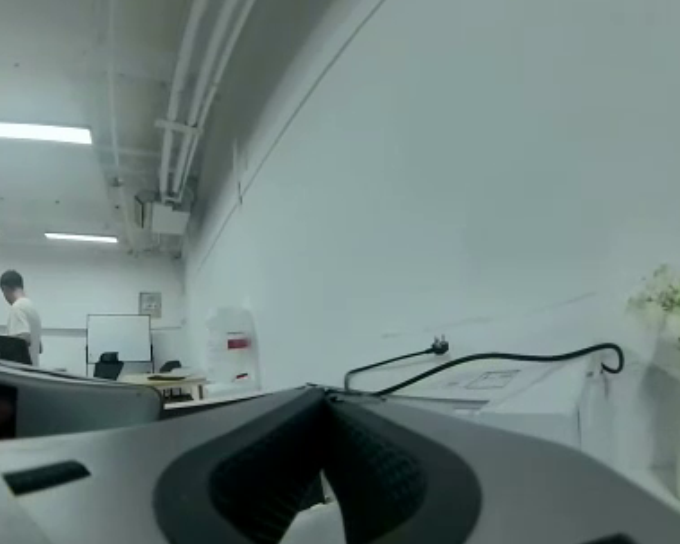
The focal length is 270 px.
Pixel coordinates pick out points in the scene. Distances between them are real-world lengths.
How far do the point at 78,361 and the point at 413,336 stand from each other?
22.054 ft

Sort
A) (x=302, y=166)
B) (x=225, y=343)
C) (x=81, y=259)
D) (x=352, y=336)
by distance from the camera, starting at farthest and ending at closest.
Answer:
(x=81, y=259), (x=225, y=343), (x=302, y=166), (x=352, y=336)

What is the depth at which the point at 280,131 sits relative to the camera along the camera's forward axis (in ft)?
4.835

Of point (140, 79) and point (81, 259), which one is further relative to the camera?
point (81, 259)

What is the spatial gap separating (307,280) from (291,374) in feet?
1.637

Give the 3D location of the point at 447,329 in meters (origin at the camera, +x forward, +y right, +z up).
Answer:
(0.640, 0.263, -0.142)

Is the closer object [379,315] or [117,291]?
[379,315]

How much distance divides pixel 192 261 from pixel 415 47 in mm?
4341

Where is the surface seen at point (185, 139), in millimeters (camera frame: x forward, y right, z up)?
(2071, -1400, 1201)

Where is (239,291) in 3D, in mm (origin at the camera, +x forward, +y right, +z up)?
(2040, -787, -161)

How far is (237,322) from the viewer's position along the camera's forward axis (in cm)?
176.7

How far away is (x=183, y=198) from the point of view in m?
3.571

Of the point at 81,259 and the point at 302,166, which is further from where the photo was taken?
the point at 81,259

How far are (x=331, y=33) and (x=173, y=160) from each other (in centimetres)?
231.6

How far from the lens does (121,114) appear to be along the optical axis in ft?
7.671

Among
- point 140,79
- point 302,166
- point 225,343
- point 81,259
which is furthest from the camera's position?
point 81,259

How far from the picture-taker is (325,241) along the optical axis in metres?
1.090

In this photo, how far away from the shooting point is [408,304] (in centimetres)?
74.6

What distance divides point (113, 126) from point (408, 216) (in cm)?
309.9

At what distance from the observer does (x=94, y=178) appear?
10.113 ft

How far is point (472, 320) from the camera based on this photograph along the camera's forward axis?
1.924 ft

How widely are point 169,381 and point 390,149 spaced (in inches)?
145.02

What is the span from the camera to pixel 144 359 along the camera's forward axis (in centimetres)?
471.8
